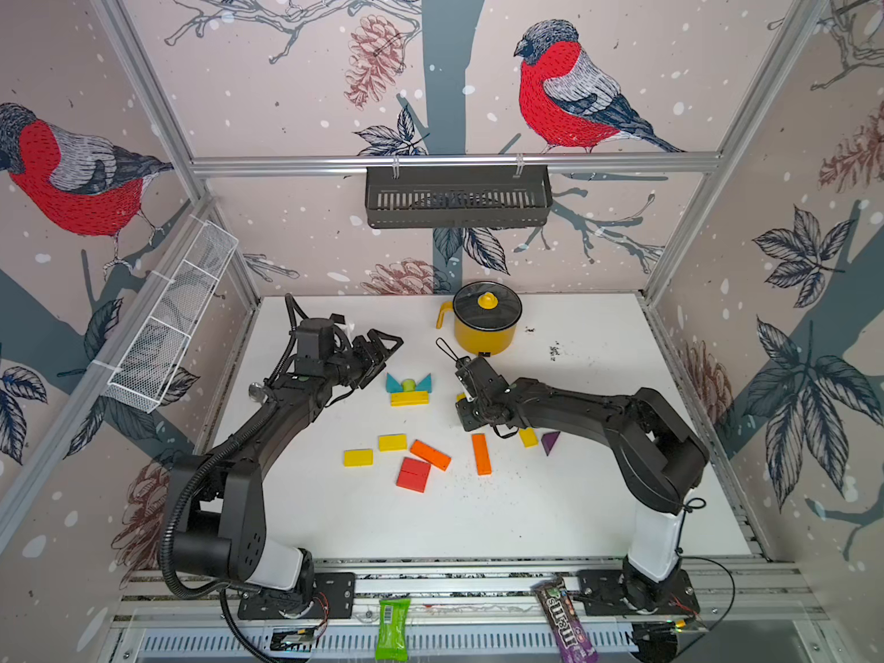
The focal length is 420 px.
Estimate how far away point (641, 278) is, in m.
1.223
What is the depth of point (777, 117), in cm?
84.4
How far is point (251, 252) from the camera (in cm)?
115.0
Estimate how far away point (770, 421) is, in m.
0.816
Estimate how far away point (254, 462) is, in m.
0.478
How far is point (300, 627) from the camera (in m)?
0.725
